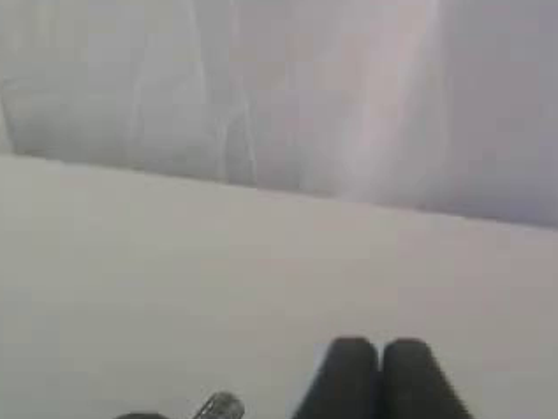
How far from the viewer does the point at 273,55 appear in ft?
2.57

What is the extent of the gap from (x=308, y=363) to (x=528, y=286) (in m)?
0.18

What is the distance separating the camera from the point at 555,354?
0.59m

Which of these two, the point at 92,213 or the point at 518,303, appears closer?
the point at 518,303

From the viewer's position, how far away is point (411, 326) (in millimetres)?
636

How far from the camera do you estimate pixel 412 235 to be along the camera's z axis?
0.74 meters

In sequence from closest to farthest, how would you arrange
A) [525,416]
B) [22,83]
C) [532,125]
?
[525,416], [532,125], [22,83]

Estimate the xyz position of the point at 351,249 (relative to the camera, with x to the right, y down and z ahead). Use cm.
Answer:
(6.1, 3.3, 72.9)

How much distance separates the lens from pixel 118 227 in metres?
0.80

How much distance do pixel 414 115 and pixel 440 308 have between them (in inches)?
7.26

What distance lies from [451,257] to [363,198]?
132 millimetres

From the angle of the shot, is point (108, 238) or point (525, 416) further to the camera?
point (108, 238)

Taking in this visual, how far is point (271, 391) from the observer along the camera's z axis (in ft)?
1.95

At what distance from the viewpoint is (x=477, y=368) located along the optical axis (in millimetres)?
590

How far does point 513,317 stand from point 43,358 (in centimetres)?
34.1

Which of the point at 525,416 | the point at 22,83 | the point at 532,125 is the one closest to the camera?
the point at 525,416

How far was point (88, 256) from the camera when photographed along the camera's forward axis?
0.76m

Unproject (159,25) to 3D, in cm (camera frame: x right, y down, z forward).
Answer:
(-11.2, -17.3, 82.6)

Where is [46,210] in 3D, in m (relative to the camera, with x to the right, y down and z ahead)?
(-0.215, 0.000, 0.840)

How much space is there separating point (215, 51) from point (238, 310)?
10.35 inches

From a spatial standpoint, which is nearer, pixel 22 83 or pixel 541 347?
pixel 541 347

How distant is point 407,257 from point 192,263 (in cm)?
17.9

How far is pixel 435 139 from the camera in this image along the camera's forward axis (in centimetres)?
74.5
